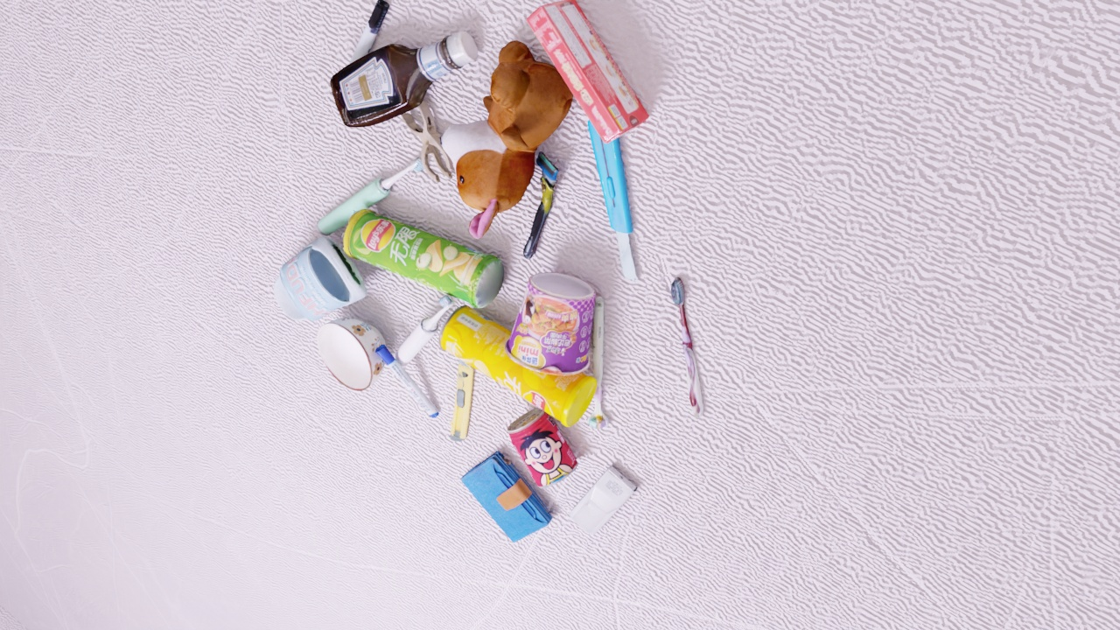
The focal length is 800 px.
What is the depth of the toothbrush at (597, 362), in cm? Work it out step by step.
Edge pixels: (597, 297), (596, 427)
Physical size parallel to the image plane ≈ 16.9 cm
Size in pixels = √((597 - 596)² + (427 - 297)²) = 130 px
Depth = focal length · physical size / size in pixels = 800 · 16.9 / 130 = 104.0 cm
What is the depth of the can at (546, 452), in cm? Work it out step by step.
Edge pixels: (523, 414), (561, 479)
Physical size parallel to the image plane ≈ 10.4 cm
Size in pixels = √((561 - 523)² + (479 - 414)²) = 75 px
Depth = focal length · physical size / size in pixels = 800 · 10.4 / 75 = 110.9 cm
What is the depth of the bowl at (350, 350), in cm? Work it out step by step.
Edge pixels: (351, 318), (351, 389)
Physical size parallel to the image plane ≈ 10.6 cm
Size in pixels = 389 - 318 = 71 px
Depth = focal length · physical size / size in pixels = 800 · 10.6 / 71 = 119.4 cm
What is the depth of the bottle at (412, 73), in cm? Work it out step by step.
Edge pixels: (335, 102), (476, 48)
Physical size parallel to the image plane ≈ 18.3 cm
Size in pixels = √((476 - 335)² + (102 - 48)²) = 151 px
Depth = focal length · physical size / size in pixels = 800 · 18.3 / 151 = 97.0 cm
